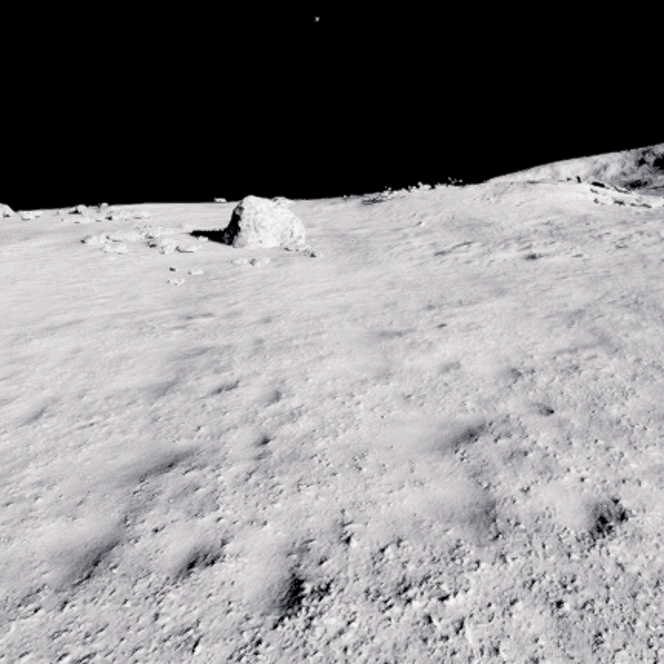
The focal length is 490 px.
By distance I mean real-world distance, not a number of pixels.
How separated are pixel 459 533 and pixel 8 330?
1166cm

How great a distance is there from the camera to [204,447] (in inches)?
279

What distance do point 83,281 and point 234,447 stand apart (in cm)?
1149

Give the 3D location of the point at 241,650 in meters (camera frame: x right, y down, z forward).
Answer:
(-0.76, 2.56, 4.10)

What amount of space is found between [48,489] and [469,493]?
5.25 meters

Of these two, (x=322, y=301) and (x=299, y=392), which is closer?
(x=299, y=392)

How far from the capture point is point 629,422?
285 inches

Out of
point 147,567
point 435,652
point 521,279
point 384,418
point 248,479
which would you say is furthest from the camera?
point 521,279

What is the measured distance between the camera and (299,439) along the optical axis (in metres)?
7.23

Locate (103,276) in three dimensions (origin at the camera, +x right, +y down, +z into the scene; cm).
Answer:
(-791, -193, 1611)

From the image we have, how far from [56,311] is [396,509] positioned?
11.4m

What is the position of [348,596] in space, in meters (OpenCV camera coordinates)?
(0.12, 2.33, 4.59)

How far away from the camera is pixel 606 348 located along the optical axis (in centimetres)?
973

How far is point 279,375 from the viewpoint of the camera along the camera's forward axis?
30.8 feet

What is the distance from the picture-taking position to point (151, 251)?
19.3 meters

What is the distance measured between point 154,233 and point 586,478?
20.0m

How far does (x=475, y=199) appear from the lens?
31.1 meters

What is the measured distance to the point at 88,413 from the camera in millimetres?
8155

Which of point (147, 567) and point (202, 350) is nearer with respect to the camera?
point (147, 567)

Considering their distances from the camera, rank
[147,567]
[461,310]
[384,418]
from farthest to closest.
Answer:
1. [461,310]
2. [384,418]
3. [147,567]

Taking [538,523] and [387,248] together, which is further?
[387,248]

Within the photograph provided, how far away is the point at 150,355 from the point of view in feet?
34.2

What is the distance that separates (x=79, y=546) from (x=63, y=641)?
1.23m
